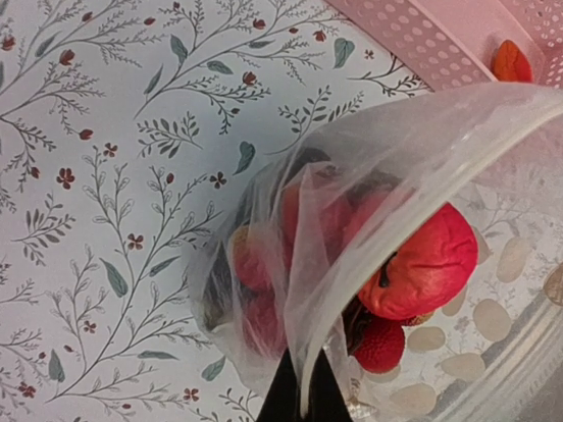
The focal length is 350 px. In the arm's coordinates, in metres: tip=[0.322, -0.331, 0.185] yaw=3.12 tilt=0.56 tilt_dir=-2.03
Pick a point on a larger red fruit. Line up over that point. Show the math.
Larger red fruit: at (429, 269)
Where the gripper would land: (245, 261)
Error right in the image ≈ 0.060 m
Error up in the image ≈ 0.018 m, after correcting for the viewing angle (in raw pixels, the point is below the landing spot)
Image right, in the arm's axes = (cos(yaw), sin(yaw)) = (cos(3.12), sin(3.12)) = (-1.000, 0.022)
Image up, in the arm's axes = (-sin(yaw), cos(yaw)) = (-0.022, -1.000)
Move = error right × image right + error up × image up = 0.060 × (-1.000, 0.022) + 0.018 × (-0.022, -1.000) = (-0.060, -0.017) m
New position = tip + move = (0.322, -0.331) + (-0.060, -0.017) = (0.262, -0.348) m
Length of the move = √((-0.060)² + (-0.017)²) = 0.062 m
Lined up before moving (within 0.02 m)? 0.062 ≥ 0.02, so no
